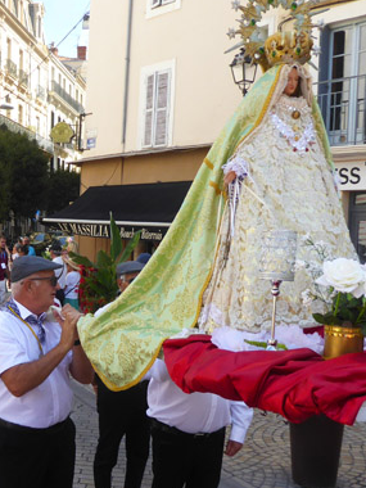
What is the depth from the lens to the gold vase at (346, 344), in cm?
264.1
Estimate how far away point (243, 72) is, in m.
4.21
